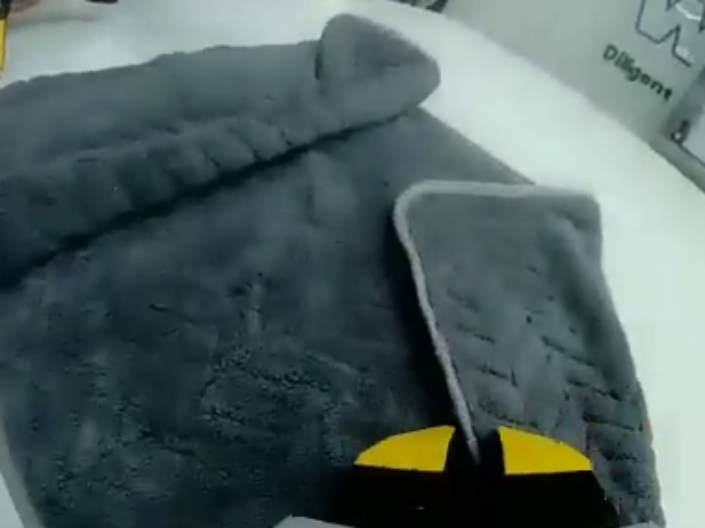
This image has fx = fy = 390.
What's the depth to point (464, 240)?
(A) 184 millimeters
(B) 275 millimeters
A

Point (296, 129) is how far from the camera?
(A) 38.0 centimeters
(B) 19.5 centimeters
B

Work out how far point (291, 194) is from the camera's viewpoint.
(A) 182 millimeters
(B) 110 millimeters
A

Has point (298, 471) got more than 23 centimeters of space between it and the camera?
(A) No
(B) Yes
A

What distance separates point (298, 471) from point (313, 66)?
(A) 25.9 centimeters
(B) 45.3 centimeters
A

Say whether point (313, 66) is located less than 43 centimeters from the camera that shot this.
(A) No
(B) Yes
B

